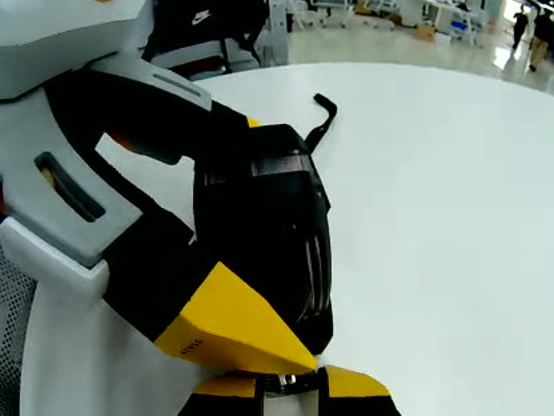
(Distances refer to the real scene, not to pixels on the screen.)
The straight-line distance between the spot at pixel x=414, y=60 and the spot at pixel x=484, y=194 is 2.937 m.
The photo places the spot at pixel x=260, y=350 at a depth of 0.074 m.
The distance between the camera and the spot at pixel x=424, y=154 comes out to 0.232 m.
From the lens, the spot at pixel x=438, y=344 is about 0.124 m away.
